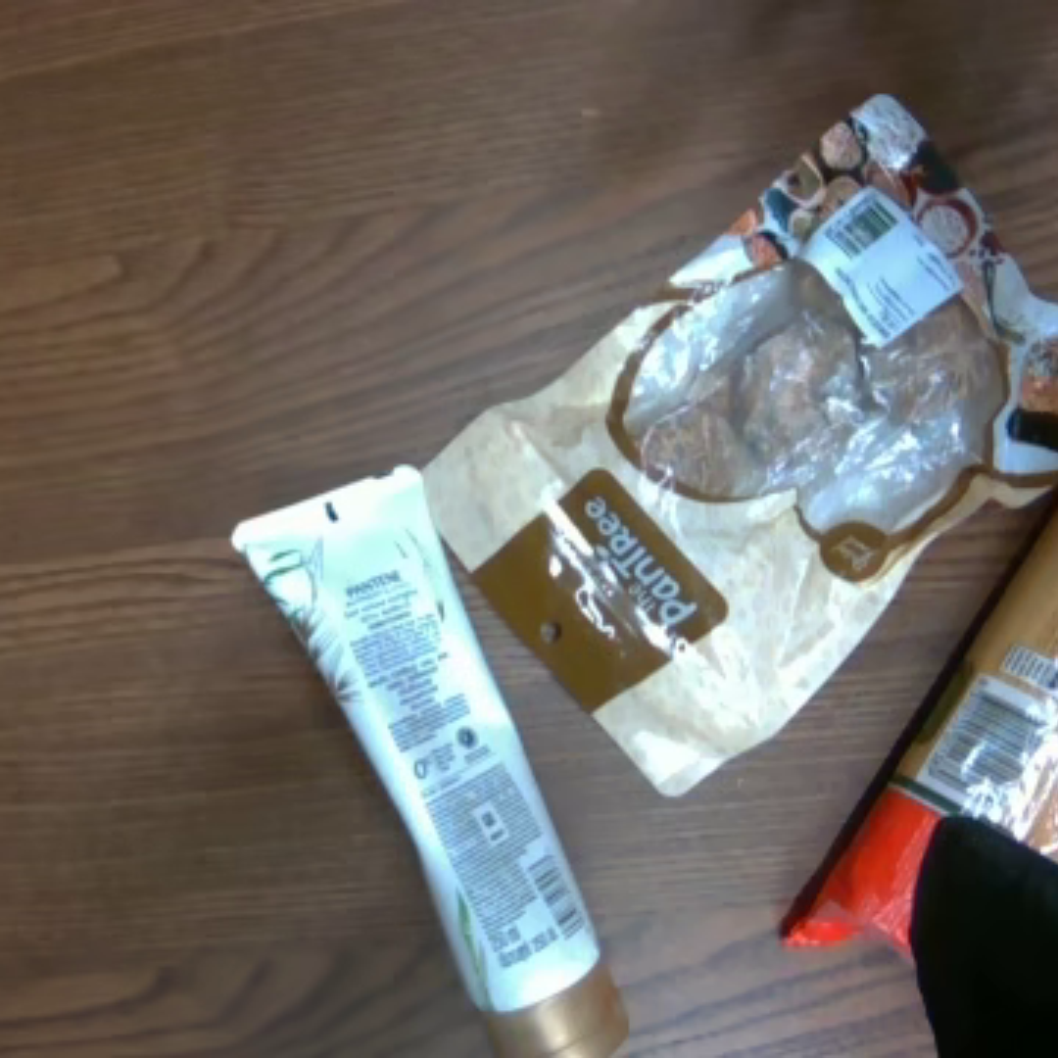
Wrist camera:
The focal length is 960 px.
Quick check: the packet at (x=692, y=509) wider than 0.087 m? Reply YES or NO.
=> YES.
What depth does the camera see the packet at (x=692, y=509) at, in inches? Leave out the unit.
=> 13.2
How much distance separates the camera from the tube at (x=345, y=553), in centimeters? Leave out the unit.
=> 34.5
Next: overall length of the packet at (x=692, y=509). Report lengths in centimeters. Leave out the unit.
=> 21.8
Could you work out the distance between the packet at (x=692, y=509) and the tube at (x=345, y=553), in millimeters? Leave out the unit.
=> 123
